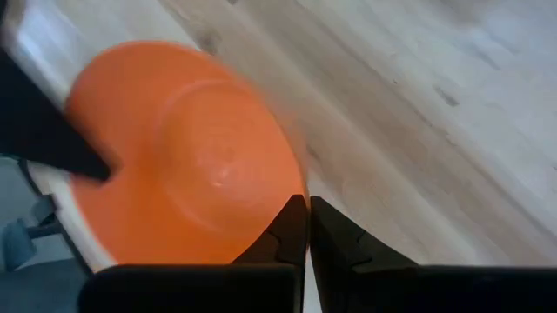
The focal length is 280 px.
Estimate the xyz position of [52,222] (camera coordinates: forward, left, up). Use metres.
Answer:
(0.391, 0.324, -0.088)

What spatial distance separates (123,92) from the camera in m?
0.129

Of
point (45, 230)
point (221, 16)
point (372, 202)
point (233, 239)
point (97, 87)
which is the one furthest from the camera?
point (45, 230)

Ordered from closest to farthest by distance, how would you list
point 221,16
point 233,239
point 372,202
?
1. point 233,239
2. point 372,202
3. point 221,16

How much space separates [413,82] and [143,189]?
16.7cm

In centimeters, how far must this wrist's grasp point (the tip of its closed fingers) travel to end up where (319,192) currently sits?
9.9

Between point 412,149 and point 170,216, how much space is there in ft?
0.487

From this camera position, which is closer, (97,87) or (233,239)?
(97,87)

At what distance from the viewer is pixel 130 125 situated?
13.9 centimetres

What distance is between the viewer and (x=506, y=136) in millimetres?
153

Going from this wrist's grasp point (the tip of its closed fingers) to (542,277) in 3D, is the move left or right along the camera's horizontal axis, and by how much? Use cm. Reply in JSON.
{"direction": "right", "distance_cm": 2.2}

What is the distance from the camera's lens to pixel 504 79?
150mm

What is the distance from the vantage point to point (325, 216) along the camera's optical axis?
0.279 feet

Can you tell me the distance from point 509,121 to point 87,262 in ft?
1.525

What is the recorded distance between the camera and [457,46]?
6.17 inches

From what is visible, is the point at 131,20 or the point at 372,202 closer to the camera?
the point at 372,202

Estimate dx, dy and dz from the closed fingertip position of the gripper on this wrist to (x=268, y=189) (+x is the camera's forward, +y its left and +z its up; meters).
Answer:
(0.033, 0.018, 0.003)

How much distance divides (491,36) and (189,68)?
6.20 inches

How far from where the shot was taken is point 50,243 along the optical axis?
1.351ft

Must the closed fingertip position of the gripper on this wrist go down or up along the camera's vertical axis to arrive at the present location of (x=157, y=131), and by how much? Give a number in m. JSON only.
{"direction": "up", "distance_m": 0.033}

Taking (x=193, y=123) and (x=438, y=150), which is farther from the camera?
(x=438, y=150)

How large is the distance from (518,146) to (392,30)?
9.6cm

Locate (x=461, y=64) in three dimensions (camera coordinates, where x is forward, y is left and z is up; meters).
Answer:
(0.157, -0.100, 0.053)

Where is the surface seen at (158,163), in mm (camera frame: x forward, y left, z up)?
(152, 67, -3)

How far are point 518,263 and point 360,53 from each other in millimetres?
153

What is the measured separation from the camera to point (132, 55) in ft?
0.397

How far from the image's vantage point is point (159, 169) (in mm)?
153
